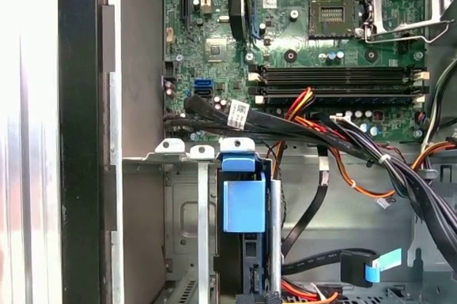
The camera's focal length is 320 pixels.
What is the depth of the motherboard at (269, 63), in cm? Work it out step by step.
True size ≈ 24.2 cm
Opposite edges: (164, 63), (424, 63)
Size in the image = 424 − 164 = 260 px
Depth = focal length × true size / size in the image = 320 × 24.2 / 260 = 29.8 cm
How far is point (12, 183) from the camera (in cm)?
32.6
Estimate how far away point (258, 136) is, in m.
0.234
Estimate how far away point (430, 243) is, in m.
0.250
